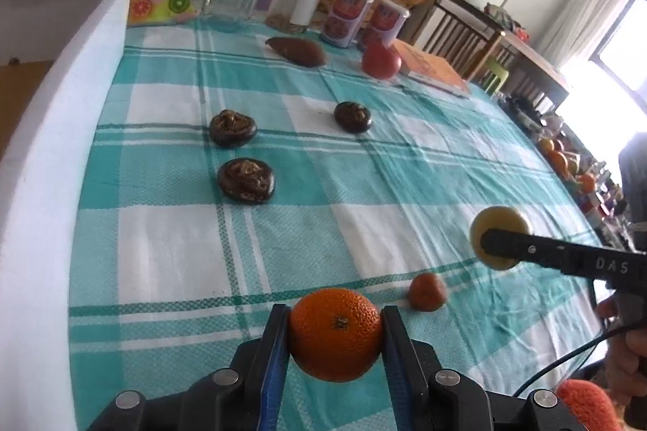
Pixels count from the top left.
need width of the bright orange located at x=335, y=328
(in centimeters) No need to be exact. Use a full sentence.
From the image, the width of the bright orange located at x=335, y=328 is estimated at 3 centimeters.
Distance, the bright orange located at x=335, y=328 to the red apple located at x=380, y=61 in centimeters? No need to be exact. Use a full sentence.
A straight line from the bright orange located at x=335, y=328 to the red apple located at x=380, y=61 would be 52 centimeters long.
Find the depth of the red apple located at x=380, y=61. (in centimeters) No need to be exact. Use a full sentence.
The red apple located at x=380, y=61 appears at a camera distance of 50 centimeters.
